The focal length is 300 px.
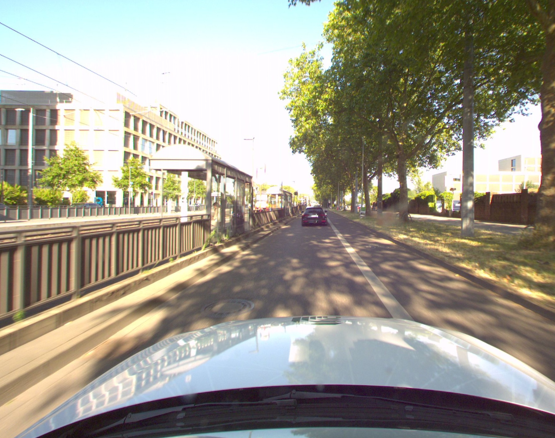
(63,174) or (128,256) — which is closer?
(128,256)

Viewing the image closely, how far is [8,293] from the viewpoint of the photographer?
11.3ft

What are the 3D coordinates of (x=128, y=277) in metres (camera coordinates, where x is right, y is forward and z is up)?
(-2.43, 5.41, -0.95)

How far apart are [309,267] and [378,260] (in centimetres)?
202

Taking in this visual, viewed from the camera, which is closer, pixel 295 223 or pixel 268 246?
pixel 268 246

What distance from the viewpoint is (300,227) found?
67.9 feet

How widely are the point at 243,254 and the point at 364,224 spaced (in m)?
11.7

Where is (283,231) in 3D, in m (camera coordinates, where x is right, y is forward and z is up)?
(0.44, 17.75, -0.69)

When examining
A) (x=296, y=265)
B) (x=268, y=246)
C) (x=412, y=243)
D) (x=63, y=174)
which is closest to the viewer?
(x=296, y=265)

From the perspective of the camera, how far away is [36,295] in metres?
3.76

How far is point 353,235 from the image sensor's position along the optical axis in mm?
14079

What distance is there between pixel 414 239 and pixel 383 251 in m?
2.60

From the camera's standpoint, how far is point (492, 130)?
22.5m

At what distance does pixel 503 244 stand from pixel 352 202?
138 feet

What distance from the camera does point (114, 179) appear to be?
50192 millimetres

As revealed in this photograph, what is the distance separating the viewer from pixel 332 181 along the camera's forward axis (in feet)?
206

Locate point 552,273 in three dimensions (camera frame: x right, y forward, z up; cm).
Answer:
(538, 535, -107)

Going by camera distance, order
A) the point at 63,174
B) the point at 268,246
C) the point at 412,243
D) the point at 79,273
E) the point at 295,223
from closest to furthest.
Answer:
the point at 79,273 → the point at 412,243 → the point at 268,246 → the point at 295,223 → the point at 63,174

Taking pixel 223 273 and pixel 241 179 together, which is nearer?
pixel 223 273

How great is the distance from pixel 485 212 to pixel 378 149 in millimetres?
11121

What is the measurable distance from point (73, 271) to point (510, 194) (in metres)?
27.4

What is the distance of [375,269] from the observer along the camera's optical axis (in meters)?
6.75

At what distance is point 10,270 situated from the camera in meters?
3.44
